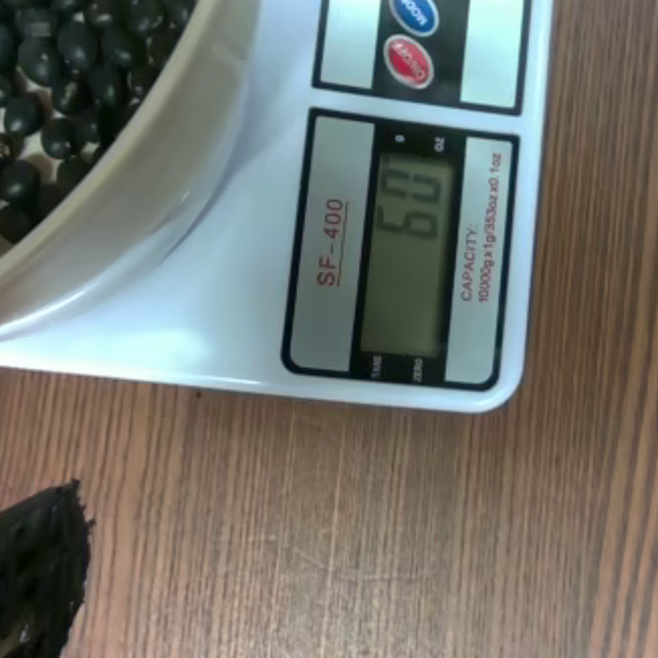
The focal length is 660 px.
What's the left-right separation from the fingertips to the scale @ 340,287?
1.7 cm left
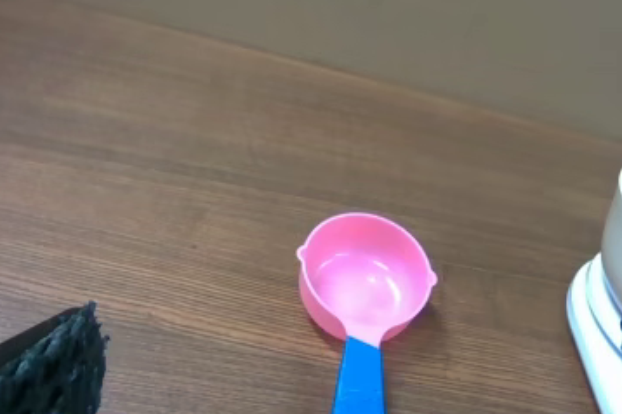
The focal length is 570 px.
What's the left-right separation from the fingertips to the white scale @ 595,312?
13.0 cm right
